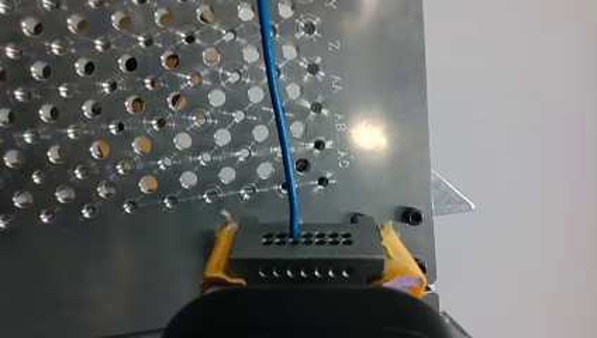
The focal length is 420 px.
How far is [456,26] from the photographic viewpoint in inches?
9.92

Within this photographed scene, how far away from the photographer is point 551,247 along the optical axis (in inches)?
11.35

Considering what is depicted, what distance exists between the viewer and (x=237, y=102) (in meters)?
0.217

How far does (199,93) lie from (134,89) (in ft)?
0.102

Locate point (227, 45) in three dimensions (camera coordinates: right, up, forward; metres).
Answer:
(-0.036, 0.067, 0.212)

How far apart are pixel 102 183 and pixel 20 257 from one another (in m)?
0.055

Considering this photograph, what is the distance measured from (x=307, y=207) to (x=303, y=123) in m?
0.046

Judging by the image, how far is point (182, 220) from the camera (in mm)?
222

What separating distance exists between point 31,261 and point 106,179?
56 millimetres

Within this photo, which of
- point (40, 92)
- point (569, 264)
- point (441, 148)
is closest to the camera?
point (40, 92)

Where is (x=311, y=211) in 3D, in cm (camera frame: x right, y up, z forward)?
(0.6, -1.7, 23.1)

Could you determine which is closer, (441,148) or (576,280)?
(441,148)

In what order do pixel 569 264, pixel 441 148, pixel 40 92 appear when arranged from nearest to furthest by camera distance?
1. pixel 40 92
2. pixel 441 148
3. pixel 569 264

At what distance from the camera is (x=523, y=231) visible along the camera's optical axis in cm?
28.2

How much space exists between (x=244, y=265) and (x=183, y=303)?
0.133 m

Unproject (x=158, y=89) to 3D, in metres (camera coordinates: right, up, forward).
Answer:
(-0.070, 0.045, 0.211)

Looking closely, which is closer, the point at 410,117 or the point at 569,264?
the point at 410,117

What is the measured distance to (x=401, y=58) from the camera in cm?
22.6

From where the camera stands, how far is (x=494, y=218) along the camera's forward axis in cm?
27.6

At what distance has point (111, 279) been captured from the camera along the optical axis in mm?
221

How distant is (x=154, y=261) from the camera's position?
0.731 ft

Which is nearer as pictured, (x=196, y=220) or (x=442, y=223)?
(x=196, y=220)

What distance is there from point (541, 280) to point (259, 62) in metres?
0.239
